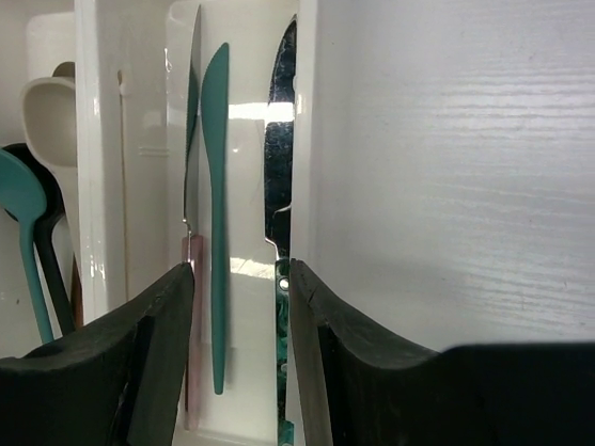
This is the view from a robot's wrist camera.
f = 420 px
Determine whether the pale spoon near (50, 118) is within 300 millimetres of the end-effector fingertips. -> Yep
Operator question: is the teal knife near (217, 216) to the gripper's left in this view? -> Yep
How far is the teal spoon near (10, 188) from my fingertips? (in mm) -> About 148 millimetres.
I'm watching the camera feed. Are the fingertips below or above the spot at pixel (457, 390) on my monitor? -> In the camera image, the fingertips are above the spot at pixel (457, 390).
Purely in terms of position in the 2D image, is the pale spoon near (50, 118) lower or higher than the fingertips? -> In the 2D image, the pale spoon near (50, 118) appears higher than the fingertips.
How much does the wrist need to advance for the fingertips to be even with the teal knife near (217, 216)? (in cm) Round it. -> About 7 centimetres along the axis.
